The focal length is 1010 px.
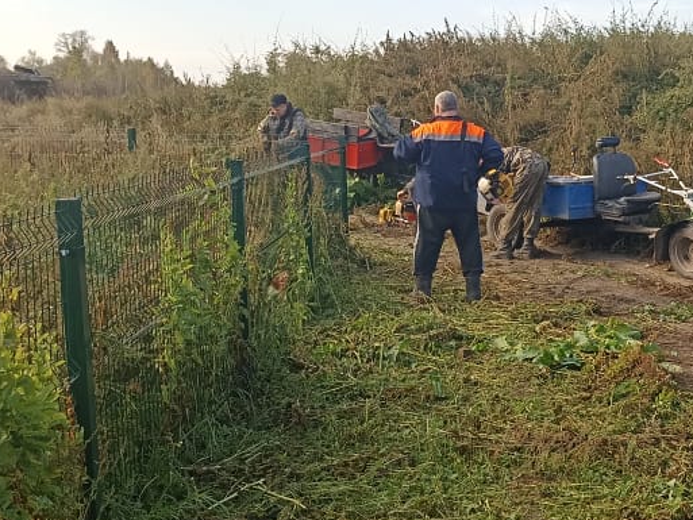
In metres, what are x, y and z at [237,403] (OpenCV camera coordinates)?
(-0.62, 0.83, 6.01)

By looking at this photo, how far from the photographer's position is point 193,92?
79.5 ft

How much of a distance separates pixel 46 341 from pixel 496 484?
7.32 ft

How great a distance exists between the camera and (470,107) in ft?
64.0

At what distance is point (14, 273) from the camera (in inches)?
150

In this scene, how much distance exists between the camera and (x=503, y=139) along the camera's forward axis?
58.8 ft

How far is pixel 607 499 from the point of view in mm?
4577

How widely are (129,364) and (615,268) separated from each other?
7.64 metres

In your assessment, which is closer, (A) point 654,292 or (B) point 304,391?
(B) point 304,391

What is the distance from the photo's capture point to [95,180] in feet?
38.1

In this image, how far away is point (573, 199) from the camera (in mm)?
11583

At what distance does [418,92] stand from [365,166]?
537cm

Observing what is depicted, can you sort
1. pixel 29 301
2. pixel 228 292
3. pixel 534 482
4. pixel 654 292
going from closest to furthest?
1. pixel 29 301
2. pixel 534 482
3. pixel 228 292
4. pixel 654 292

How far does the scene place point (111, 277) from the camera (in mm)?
4694

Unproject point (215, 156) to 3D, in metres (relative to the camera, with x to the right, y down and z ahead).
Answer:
(-1.58, -1.28, 13.01)

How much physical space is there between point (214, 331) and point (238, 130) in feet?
53.4

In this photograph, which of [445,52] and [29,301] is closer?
[29,301]

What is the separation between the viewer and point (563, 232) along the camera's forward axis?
41.9 ft

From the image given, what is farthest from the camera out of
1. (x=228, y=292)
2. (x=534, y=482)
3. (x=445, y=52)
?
(x=445, y=52)

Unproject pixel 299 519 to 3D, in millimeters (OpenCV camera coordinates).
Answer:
(-206, 1165, 4584)

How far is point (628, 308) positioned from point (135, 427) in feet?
18.4

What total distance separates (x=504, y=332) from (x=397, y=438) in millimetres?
2333

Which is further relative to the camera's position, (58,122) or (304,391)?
(58,122)
